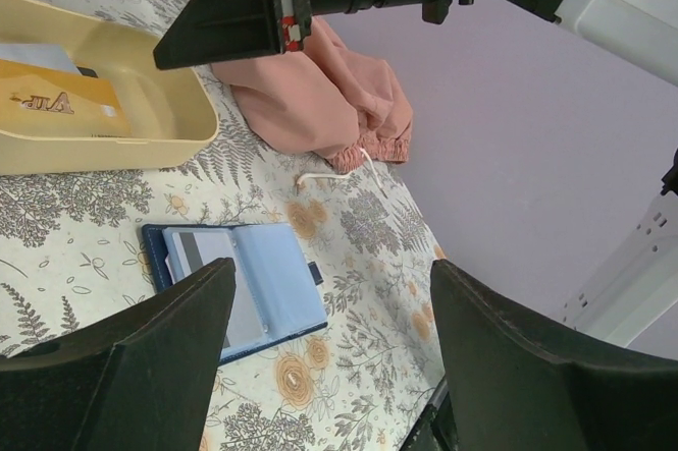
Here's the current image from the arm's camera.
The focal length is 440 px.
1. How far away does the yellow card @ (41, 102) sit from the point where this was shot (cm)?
24.8
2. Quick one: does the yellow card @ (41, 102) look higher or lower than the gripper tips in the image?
higher
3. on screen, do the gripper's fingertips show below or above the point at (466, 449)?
above
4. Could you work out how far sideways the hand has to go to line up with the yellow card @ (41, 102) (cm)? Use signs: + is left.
16.9
